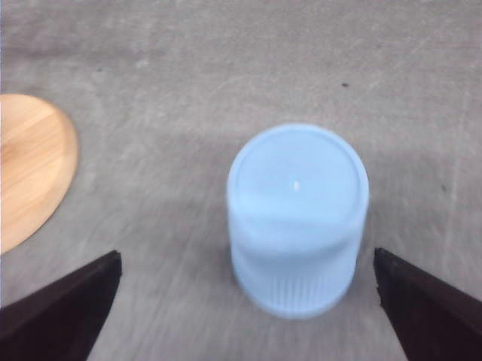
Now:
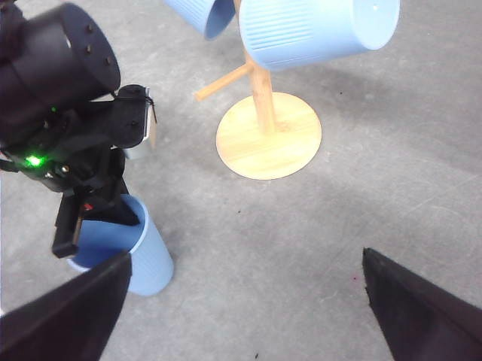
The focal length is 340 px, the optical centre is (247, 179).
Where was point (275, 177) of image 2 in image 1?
[5, 250]
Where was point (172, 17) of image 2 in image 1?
out of view
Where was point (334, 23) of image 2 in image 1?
out of view
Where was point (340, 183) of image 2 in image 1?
[118, 221]
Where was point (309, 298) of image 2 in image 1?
out of view
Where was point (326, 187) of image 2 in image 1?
[95, 237]
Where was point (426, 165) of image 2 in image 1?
[240, 146]
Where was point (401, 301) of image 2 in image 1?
on the gripper
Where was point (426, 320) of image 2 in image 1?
on the gripper
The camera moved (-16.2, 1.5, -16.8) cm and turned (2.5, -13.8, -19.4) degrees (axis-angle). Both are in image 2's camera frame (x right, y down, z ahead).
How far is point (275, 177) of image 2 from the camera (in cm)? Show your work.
In image 1: (5, 250)
Lens distortion: small
Without the rotation = (5, 250) rotated by (-2.5, 13.8, 19.4) degrees = (100, 194)
Parallax in x = 100 − 275 = -175 px
Pixels from centre = 100 − 247 = -147 px
Depth = (focal length × move right − pixels from centre × move ahead) / parallax = (340 × (-16.2) − (-147) × (-16.8)) / (-175) = (-5508 − 2469.6) / (-175) = -7977.6 / (-175) = 45.6 cm
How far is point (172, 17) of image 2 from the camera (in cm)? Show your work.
In image 1: out of view, so can't triangulate
Estimated depth ≈ 67.8 cm
